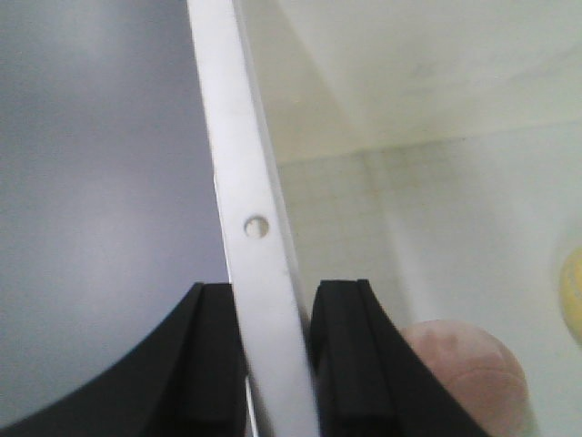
How far does the pinkish fruit at [468, 373] lie from the point of view of this shot (inches)?
approx. 10.8 inches
How far does the spot at pixel [346, 146] lie from the point of view of this shot (inches)?
approx. 14.2 inches
How far does the spot at pixel [217, 404] lie from the point of view of this shot (inches)?
approx. 3.0 inches
How far does the spot at pixel [521, 275] lie from the point of view of this shot (inches)?
approx. 12.9 inches
How far does the spot at pixel [567, 177] lie from the point of view of this shot (inches)?
approx. 15.9 inches
How far does the spot at pixel [440, 241] lie from the point of view of this shot (inches)?
approx. 13.4 inches
Which one is more in the foreground, the spot at pixel [331, 174] or the spot at pixel [452, 280]?
the spot at pixel [452, 280]
